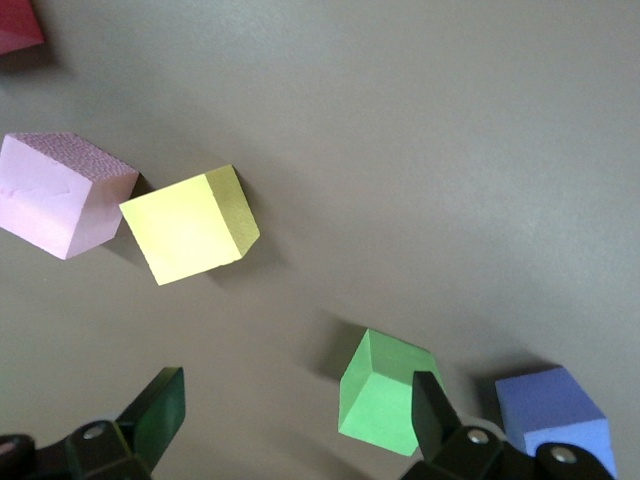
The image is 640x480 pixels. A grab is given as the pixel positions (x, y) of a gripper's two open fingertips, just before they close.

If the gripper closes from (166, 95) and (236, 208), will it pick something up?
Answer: No

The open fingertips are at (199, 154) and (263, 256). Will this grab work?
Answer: Yes

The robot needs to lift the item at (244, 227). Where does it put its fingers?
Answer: [[163, 170], [238, 266]]

